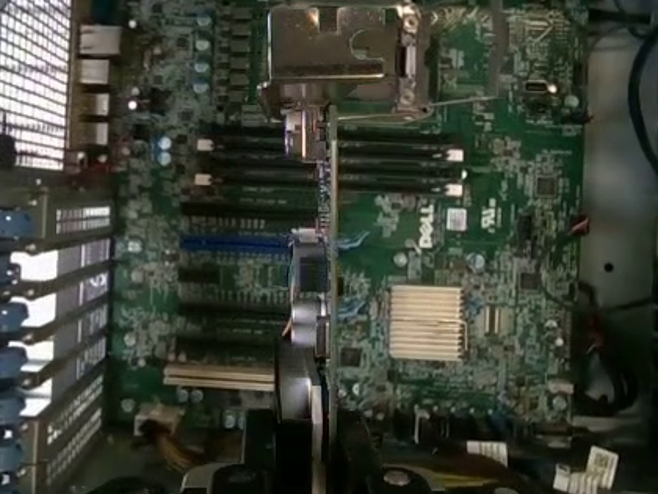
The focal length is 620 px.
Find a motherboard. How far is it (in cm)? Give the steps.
Pixel: (461, 184)
Edge pixels: (113, 172), (580, 168)
Size in pixels = sqrt((580 - 113)^2 + (172 - 168)^2) = 467 px
Actual size ≈ 28.6 cm
Depth = focal length * actual size / size in pixels = 620 * 28.6 / 467 = 38.0 cm
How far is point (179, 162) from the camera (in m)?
0.39
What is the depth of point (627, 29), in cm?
37.1
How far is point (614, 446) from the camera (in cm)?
36.4
